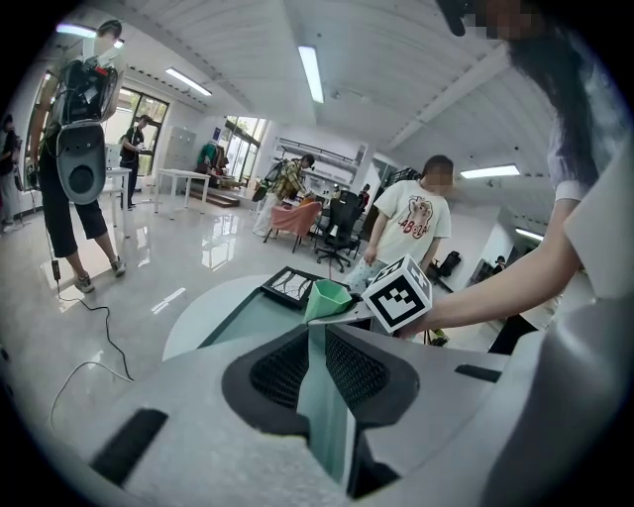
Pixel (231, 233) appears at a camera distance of 2.14 m.
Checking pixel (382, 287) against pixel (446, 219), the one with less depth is pixel (382, 287).
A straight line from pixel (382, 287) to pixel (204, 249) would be 1.95 m long.
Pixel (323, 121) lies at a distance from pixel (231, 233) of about 3.35 m.
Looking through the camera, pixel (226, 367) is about 0.05 m away.
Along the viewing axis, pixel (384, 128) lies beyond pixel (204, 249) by 0.89 m.
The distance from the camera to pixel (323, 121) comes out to 2.95 m.
